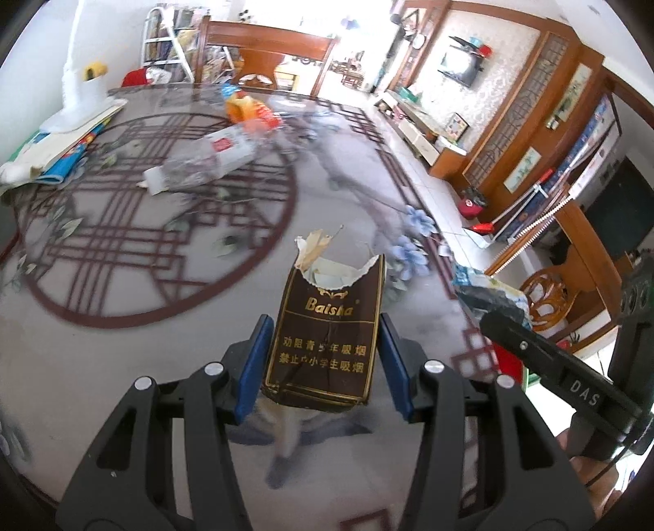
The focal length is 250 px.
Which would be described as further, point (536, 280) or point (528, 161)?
point (528, 161)

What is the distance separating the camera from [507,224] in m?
1.746

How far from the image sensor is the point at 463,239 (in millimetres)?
1852

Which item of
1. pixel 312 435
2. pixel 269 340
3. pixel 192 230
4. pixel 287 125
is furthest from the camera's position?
pixel 287 125

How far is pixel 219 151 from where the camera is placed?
25.6cm

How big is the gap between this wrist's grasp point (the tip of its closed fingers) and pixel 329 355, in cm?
2.9

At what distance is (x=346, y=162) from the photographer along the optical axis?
41.7 centimetres

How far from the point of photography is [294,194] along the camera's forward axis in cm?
32.0

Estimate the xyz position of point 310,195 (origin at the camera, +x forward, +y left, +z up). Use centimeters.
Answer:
(32.7, 2.0, 8.0)

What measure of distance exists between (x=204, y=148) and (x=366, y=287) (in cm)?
25.0

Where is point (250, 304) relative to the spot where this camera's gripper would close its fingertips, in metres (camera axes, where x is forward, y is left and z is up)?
(0.081, 0.065, -0.007)

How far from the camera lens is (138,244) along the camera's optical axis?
8.07 inches

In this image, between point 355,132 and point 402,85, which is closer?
point 355,132

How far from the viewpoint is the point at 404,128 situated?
2785 millimetres

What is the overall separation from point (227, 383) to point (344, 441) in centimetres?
14.5

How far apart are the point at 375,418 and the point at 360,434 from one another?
0.066ft

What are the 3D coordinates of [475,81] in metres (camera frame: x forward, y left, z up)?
(2.022, -1.766, 2.068)

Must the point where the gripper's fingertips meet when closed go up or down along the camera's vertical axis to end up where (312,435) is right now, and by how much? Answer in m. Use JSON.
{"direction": "down", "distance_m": 0.102}

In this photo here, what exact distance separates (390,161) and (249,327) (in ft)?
1.409

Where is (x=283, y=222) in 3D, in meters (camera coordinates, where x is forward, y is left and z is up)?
(0.282, 0.047, 0.038)

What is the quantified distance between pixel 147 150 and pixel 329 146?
322 mm

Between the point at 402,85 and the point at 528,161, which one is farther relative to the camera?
the point at 402,85

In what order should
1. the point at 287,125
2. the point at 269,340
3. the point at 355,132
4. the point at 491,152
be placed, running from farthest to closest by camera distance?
1. the point at 491,152
2. the point at 355,132
3. the point at 287,125
4. the point at 269,340

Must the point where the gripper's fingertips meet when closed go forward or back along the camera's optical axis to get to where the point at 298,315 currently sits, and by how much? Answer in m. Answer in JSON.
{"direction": "back", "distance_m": 0.021}

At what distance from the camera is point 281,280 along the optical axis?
0.236 m

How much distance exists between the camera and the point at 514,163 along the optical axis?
1.761m

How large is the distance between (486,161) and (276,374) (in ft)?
8.927
